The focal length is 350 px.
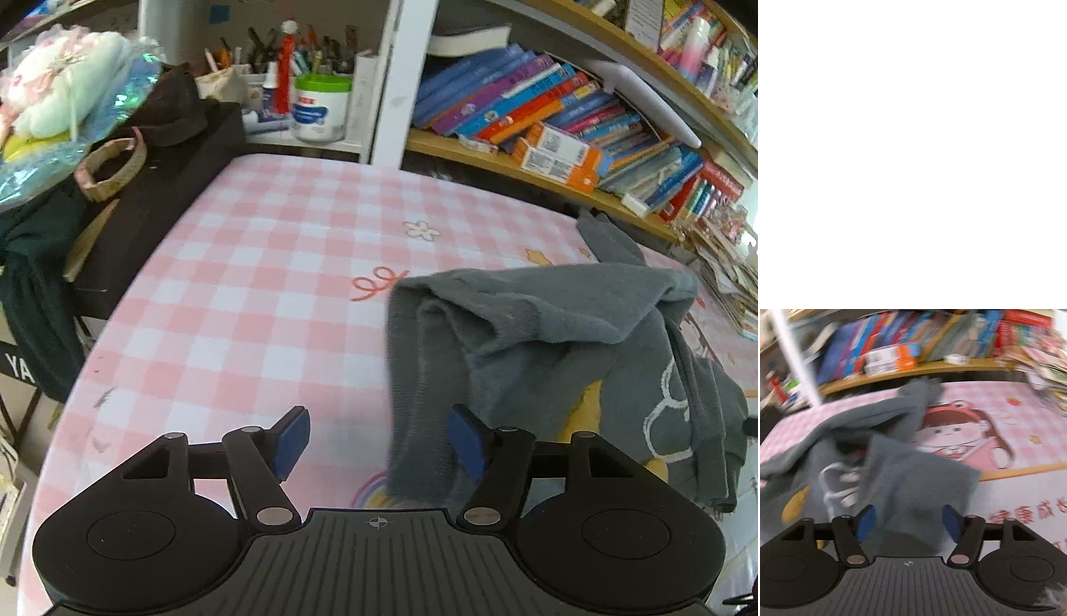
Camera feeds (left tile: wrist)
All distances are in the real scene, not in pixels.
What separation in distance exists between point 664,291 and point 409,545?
0.945ft

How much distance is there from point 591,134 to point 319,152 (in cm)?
46.2

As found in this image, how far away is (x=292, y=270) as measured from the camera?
0.281 m

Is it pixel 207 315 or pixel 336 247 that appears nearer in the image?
pixel 207 315

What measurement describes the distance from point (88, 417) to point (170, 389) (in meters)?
0.063

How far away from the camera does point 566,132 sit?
463 millimetres

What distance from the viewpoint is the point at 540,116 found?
0.447 m

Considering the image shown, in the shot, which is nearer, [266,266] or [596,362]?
[596,362]

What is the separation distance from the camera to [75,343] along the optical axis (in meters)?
0.239

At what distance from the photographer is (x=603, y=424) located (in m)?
0.218

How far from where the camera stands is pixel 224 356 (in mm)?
216

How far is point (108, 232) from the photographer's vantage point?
0.247m

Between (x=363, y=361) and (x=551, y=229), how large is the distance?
1.177ft

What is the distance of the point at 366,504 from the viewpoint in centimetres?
17.1

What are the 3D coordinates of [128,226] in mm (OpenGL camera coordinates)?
(-227, 91, -253)

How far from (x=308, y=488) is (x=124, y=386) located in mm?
135

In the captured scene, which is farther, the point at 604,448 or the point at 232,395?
the point at 232,395

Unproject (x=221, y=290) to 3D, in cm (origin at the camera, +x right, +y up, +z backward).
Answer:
(-12.1, 2.8, -25.3)

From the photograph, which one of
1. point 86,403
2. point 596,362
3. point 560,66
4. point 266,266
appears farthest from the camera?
point 560,66

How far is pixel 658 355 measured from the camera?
21.5 cm

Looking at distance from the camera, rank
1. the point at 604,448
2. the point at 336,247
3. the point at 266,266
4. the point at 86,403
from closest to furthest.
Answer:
the point at 604,448, the point at 86,403, the point at 266,266, the point at 336,247

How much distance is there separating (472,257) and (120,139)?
0.411 metres

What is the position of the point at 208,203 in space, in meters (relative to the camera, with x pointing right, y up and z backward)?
(-0.182, 0.131, -0.329)
